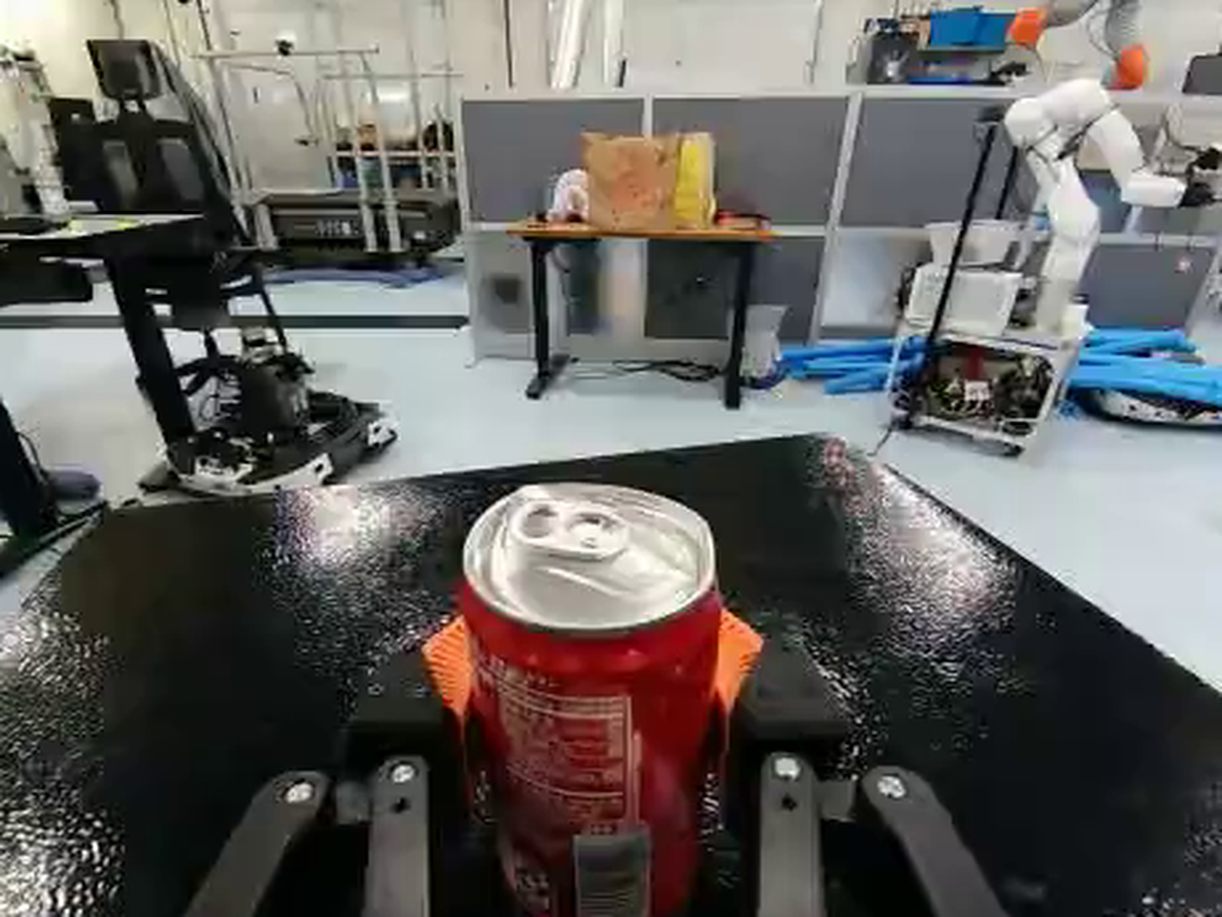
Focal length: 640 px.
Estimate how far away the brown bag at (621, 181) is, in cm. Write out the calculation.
Actual size: about 29.9 cm
Endpoints: (589, 181), (674, 181)
Size in pixels = 674 - 589 = 85 px
Distance from the camera = focal length * actual size / size in pixels = 640 * 29.9 / 85 = 225.1 cm
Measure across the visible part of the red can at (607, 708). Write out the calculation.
Actual size: about 5.1 cm
Endpoints: (475, 708), (711, 708)
Size in pixels = 711 - 475 = 236 px
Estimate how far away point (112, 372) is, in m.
3.13
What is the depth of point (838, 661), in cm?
25.0
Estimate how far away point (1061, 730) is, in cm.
21.9
